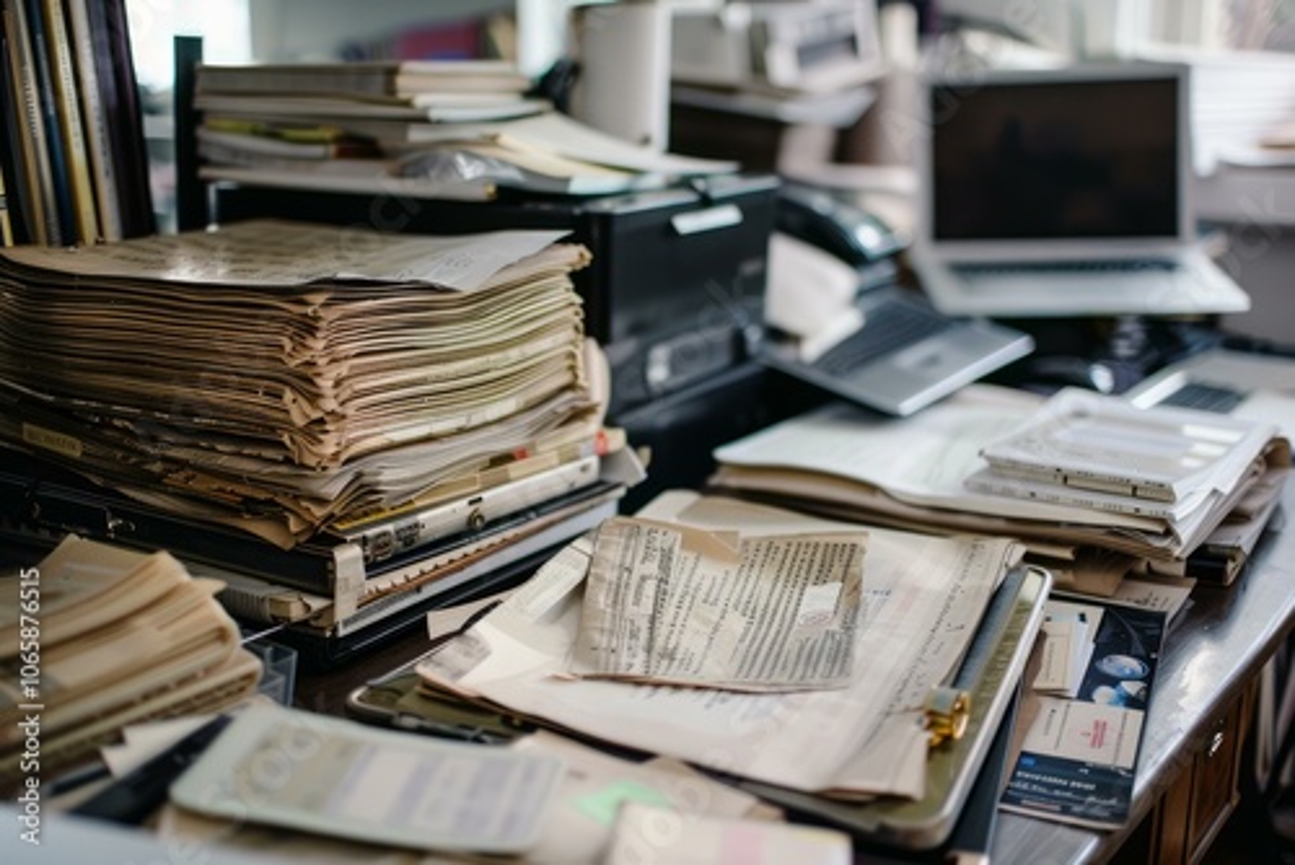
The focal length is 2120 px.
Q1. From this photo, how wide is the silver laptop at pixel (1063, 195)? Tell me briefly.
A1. Side to side, the width of the silver laptop at pixel (1063, 195) is about 0.34 meters.

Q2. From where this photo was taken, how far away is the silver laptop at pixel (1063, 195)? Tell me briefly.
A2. The estimated depth of the silver laptop at pixel (1063, 195) from the camera is 2.01 meters.

